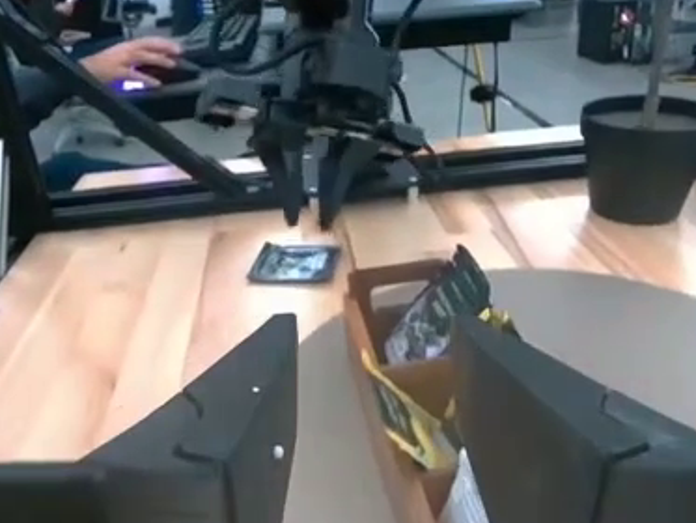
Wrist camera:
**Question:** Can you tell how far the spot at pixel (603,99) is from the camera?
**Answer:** It's 0.608 meters away.

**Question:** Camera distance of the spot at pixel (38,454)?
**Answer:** Depth: 0.367 meters.

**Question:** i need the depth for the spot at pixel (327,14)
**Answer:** Close to 0.450 meters.

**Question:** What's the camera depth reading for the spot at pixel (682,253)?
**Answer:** About 0.534 meters.

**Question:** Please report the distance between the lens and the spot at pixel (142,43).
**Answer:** Looks like 0.960 meters.

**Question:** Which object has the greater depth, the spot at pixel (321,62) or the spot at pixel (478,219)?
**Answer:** The spot at pixel (478,219) is more distant.

